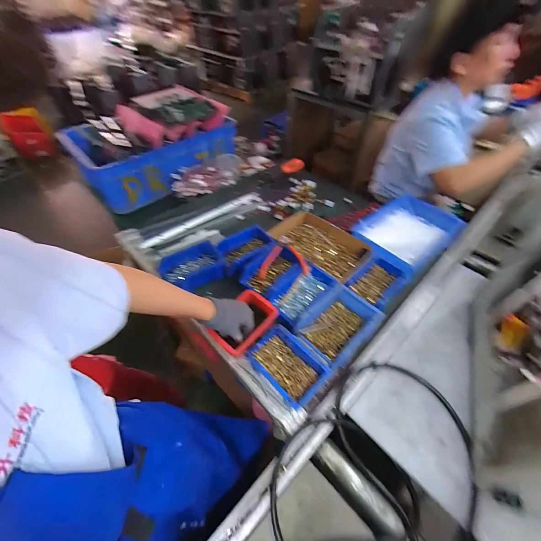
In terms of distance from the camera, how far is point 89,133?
1.065 meters

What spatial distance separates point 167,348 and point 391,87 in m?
1.877

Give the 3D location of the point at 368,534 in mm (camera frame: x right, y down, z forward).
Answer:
(157, 422, 424)

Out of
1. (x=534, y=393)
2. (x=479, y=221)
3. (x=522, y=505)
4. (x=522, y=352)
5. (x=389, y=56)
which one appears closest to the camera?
(x=522, y=505)

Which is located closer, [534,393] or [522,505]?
[522,505]

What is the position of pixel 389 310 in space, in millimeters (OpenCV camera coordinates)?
(314, 107, 704)

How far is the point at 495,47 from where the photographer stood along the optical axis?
74.7 cm

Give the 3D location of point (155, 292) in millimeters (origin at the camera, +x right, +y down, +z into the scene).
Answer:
(-197, 37, 454)

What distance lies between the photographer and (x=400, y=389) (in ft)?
1.926

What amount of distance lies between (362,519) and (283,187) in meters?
0.951

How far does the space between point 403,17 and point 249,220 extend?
1105 mm

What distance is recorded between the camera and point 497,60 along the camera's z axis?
2.566ft

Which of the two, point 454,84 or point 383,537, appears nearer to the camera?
point 383,537

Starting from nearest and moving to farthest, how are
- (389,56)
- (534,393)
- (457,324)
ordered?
(534,393)
(457,324)
(389,56)

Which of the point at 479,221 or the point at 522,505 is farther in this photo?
the point at 479,221

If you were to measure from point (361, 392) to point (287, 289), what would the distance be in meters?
0.286

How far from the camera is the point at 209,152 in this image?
1.103m

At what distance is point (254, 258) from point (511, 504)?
2.151 feet

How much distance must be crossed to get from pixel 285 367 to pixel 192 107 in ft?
3.654

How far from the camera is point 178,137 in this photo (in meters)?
1.061

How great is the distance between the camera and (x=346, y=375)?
23.57 inches

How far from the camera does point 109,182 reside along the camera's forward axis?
3.370ft

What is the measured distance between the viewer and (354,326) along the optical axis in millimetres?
632
